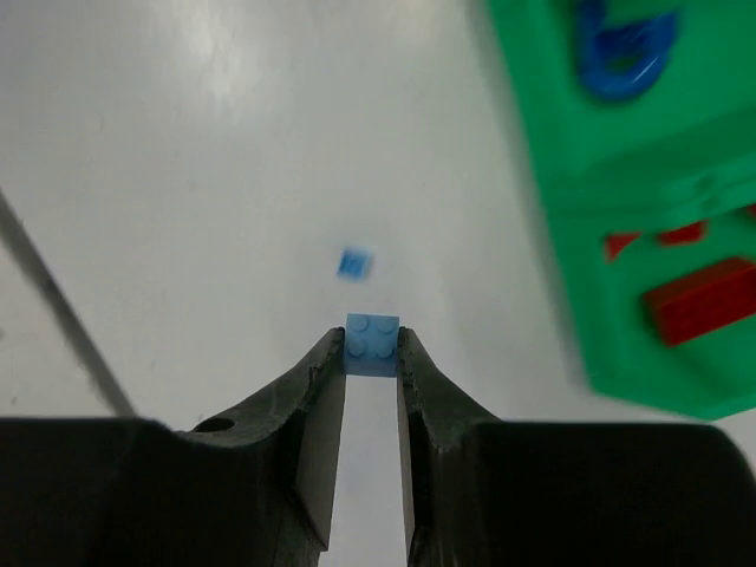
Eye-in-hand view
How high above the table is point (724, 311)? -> 2.5 centimetres
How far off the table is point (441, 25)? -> 0.0 centimetres
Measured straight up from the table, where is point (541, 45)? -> 4.8 centimetres
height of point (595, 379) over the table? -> 3.9 centimetres
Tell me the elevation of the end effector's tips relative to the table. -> 15.0 centimetres
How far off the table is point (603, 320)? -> 4.8 centimetres
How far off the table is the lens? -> 28.7 centimetres
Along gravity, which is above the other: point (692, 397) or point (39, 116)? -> Point (692, 397)
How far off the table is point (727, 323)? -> 2.6 centimetres
